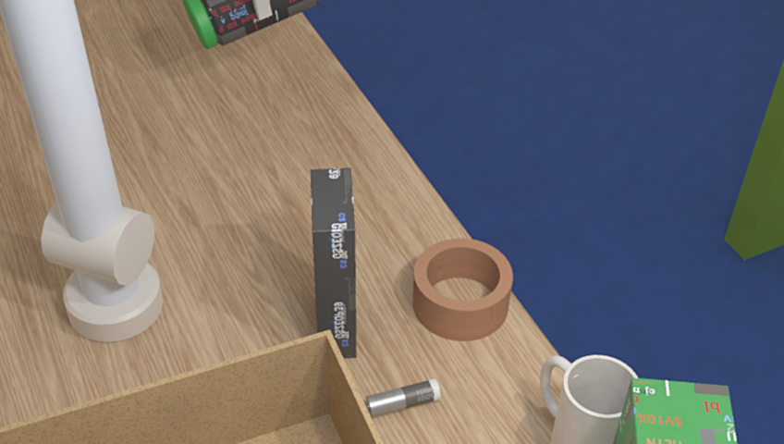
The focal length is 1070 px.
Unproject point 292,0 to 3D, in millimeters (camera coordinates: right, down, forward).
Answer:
(-113, -252, 1212)

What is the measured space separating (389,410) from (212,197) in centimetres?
37.0

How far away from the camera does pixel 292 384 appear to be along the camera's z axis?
38.25 inches

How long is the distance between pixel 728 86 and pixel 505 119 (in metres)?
0.578

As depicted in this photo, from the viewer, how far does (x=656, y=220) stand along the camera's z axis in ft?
7.476

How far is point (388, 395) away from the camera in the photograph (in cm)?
101.9

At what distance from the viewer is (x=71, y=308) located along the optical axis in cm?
107.4

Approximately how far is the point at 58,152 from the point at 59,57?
0.100 metres

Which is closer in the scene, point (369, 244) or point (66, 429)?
point (66, 429)

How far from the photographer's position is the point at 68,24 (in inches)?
33.67

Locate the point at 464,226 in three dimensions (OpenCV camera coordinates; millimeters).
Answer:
(154, 9, 2257)

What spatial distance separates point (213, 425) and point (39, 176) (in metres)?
0.460

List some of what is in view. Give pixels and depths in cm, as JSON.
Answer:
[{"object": "mug", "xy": [593, 392], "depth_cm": 97.3}, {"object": "battery", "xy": [402, 398], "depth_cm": 102.0}]

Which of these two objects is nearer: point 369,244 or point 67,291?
point 67,291

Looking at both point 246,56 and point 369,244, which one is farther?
point 246,56

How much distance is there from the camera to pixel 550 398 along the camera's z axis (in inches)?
39.39

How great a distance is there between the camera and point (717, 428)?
792 millimetres

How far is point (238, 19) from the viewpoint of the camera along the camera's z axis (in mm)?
1197
